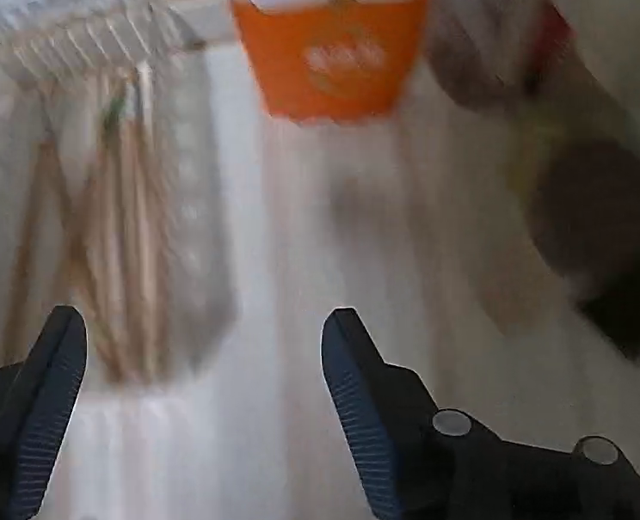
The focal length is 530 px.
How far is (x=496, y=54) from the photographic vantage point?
1.007ft

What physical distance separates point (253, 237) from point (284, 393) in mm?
93

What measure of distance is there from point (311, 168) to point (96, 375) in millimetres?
181

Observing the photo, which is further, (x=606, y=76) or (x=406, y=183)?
(x=406, y=183)

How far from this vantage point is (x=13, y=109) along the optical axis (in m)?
0.355

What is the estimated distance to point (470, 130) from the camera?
0.327m

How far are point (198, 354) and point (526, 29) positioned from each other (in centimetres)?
26.7

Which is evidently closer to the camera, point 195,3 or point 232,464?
point 232,464

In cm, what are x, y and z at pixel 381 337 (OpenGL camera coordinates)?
(3.5, -4.3, -29.1)

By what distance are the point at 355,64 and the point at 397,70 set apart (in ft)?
0.094

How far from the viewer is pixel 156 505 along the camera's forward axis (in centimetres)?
26.6

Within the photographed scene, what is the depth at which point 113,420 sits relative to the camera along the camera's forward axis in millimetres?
282

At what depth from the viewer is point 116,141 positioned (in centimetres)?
33.8

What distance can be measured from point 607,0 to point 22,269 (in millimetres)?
368

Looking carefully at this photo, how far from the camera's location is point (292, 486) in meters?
0.268

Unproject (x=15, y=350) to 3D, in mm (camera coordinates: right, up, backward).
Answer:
(-189, -64, -296)

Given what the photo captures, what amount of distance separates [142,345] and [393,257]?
6.03 inches

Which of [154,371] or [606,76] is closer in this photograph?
[606,76]

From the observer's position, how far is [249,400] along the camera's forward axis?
0.284 metres

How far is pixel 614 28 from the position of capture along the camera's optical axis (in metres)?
0.189

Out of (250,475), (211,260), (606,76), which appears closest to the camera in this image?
(606,76)

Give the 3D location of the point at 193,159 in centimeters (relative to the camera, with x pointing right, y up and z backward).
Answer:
(-8.1, 6.5, -33.1)

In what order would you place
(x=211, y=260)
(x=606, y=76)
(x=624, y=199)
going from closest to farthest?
(x=624, y=199)
(x=606, y=76)
(x=211, y=260)
